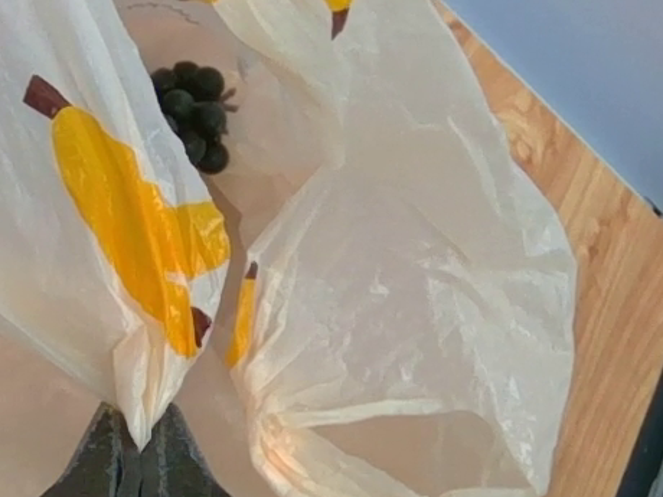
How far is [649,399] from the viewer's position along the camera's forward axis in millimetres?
666

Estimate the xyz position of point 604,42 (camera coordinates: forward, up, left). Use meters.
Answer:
(0.728, 0.146, -0.188)

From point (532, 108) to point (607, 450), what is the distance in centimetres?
24.6

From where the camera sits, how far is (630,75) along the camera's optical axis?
74.1cm

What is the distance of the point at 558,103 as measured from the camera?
77.5cm

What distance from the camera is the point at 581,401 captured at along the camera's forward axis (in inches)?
24.73

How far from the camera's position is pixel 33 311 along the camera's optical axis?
13.4 cm

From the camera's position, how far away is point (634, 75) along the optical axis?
0.739 metres

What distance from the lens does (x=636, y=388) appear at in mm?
663

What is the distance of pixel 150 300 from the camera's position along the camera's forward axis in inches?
5.27

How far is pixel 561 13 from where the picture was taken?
2.369 feet

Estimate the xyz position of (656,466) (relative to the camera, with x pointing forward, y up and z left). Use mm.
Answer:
(649, -143, -206)

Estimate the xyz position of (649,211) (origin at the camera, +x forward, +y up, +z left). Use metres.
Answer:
(0.747, 0.026, -0.227)
